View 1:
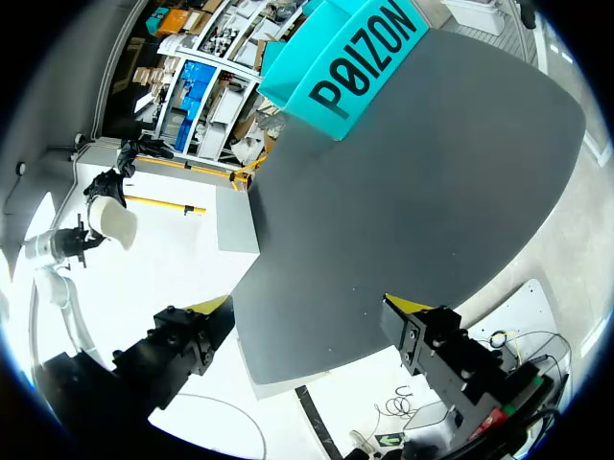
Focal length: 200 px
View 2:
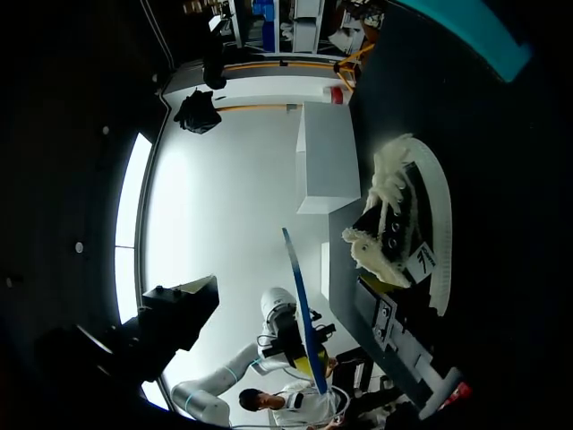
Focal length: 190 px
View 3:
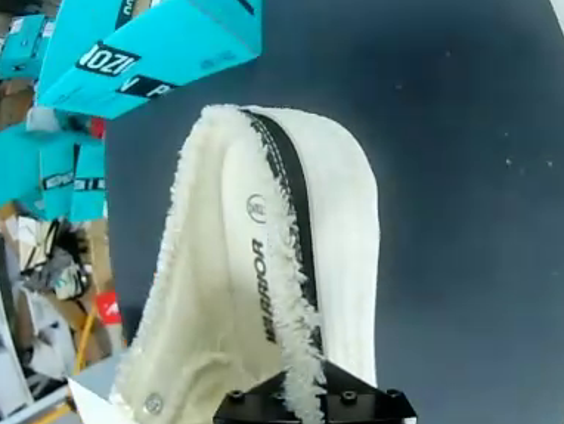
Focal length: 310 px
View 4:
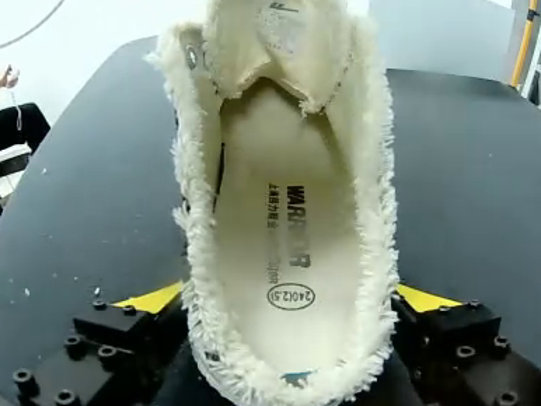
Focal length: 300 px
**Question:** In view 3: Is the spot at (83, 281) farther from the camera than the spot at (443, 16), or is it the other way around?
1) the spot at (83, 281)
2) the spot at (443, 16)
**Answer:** 1)

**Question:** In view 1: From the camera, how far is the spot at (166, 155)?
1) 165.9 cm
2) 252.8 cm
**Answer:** 1)

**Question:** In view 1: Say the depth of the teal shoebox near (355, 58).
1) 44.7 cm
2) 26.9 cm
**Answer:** 2)

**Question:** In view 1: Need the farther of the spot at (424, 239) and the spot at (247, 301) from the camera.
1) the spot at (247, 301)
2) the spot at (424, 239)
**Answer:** 1)

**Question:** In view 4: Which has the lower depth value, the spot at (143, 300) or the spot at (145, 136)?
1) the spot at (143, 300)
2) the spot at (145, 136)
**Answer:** 1)

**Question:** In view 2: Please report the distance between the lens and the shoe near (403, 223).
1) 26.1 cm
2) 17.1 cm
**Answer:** 2)

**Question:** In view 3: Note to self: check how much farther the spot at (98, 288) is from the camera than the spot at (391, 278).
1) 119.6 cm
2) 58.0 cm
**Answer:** 1)

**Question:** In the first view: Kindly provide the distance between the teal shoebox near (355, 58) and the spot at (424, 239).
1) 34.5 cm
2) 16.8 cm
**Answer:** 1)

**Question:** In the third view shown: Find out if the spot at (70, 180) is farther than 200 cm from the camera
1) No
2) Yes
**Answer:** 1)

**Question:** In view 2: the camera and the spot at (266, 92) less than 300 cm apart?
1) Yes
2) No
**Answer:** 1)

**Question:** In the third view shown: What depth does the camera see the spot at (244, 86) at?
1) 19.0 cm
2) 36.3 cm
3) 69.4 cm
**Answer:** 2)

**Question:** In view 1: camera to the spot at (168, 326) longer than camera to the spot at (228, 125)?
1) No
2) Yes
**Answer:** 1)

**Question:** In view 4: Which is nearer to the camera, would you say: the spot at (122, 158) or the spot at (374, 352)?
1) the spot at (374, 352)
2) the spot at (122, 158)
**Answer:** 1)

